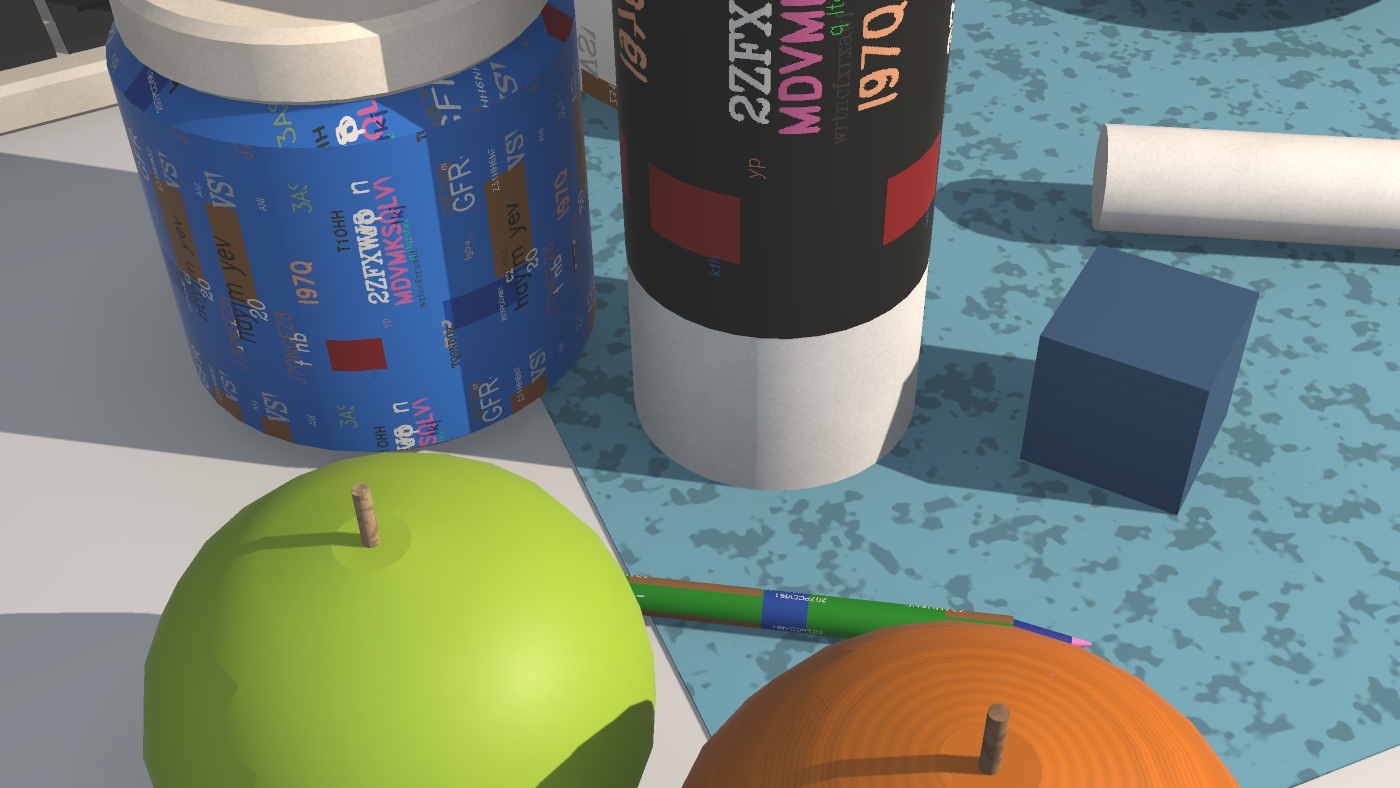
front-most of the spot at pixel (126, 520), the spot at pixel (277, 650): The spot at pixel (277, 650)
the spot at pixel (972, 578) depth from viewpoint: 0.314 m
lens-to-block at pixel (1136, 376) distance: 0.309 m
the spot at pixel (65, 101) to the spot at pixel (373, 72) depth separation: 0.153 m
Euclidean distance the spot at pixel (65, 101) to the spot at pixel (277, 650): 0.266 m
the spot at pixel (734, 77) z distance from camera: 0.269 m
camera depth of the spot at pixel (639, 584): 0.304 m
